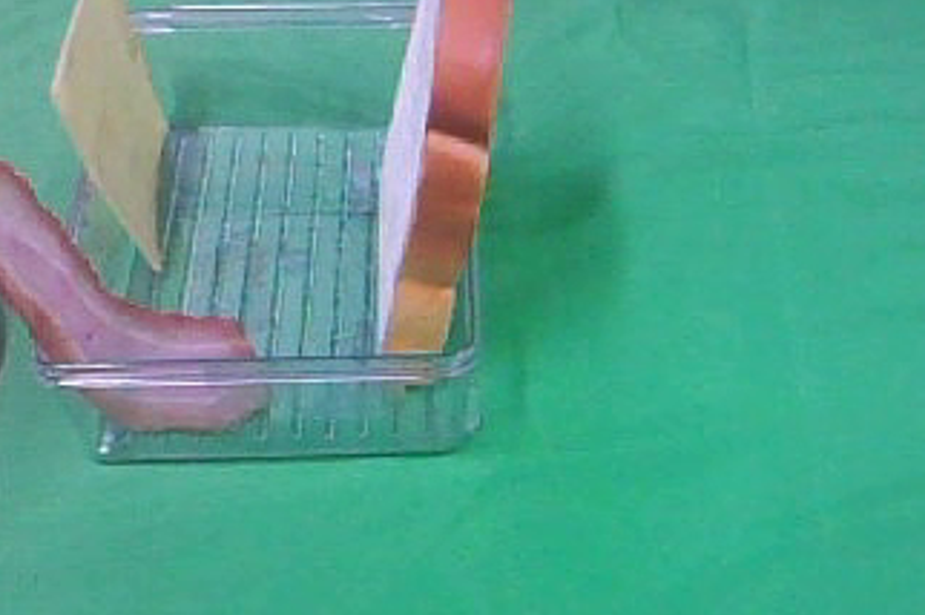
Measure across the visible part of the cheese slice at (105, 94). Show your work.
True size ≈ 9.1 cm
Edges: (75, 3), (161, 262)
Size in the image = sqrt((161 - 75)^2 + (262 - 3)^2) = 273 px
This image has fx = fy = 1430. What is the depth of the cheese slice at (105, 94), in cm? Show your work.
Distance = focal length * true size / size in the image = 1430 * 9.1 / 273 = 47.7 cm
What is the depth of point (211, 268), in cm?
52.0
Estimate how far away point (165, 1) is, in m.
0.628
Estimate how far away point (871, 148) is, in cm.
56.8
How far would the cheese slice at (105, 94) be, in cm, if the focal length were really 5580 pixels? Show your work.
Distance = focal length * true size / size in the image = 5580 * 9.1 / 273 = 186.0 cm
